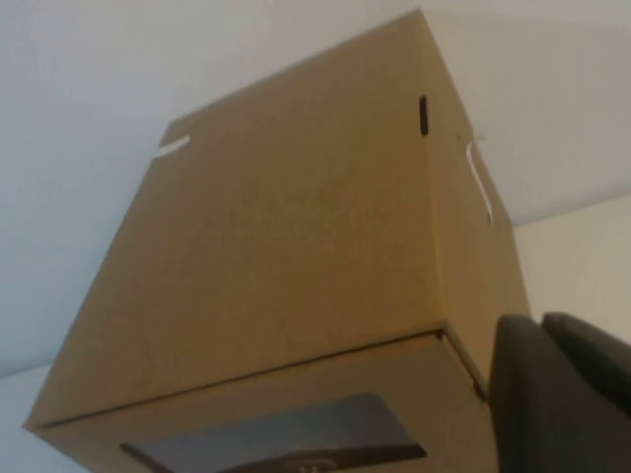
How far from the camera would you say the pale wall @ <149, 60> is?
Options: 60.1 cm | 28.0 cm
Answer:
60.1 cm
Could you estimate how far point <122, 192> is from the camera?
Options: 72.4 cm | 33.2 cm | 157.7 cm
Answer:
72.4 cm
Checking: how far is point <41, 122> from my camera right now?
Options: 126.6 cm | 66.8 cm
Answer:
66.8 cm
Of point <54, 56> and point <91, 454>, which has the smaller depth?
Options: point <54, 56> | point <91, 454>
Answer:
point <91, 454>
